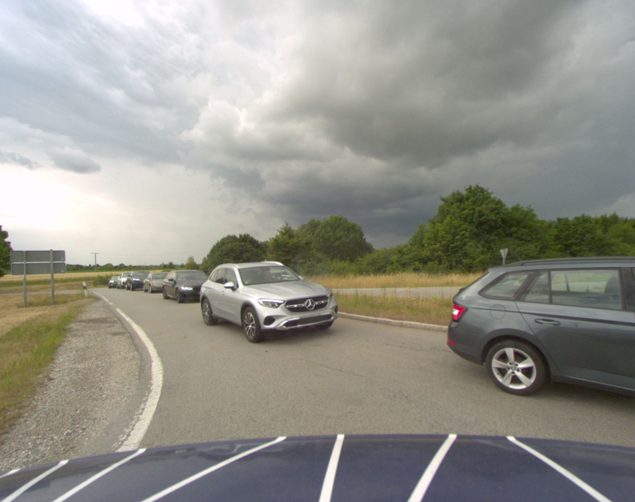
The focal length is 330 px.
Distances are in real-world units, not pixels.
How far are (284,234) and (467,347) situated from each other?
34156mm

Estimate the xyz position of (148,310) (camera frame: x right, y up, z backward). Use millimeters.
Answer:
(-6822, -2472, -13972)

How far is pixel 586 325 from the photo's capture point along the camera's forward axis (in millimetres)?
2911

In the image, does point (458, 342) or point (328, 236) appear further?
point (328, 236)

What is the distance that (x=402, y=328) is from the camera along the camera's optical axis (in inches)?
285

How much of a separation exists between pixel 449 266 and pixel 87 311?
2924cm

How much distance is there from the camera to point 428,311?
341 inches

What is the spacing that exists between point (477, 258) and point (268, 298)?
29.1 meters

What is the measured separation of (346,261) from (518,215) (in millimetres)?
19337

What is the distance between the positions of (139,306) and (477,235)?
33.4 meters

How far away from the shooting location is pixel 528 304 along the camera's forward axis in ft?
11.1

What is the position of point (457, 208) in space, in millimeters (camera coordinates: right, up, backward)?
(14840, 4471, -33969)

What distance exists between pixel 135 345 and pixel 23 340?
375 cm

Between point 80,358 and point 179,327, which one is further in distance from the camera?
point 179,327

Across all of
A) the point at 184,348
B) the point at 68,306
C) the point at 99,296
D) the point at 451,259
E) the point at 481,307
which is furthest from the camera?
the point at 451,259

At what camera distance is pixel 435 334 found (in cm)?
654

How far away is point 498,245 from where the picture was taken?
1232 inches

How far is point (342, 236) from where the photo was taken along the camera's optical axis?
40.1m

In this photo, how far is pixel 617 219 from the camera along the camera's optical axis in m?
42.6

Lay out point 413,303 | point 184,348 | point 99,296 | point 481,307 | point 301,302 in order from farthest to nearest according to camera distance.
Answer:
point 99,296 > point 413,303 > point 184,348 > point 301,302 > point 481,307

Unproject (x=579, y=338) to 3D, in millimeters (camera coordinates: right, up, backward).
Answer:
(2435, -804, -2847)

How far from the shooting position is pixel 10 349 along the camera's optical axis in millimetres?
8155

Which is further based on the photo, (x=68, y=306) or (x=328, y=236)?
(x=328, y=236)
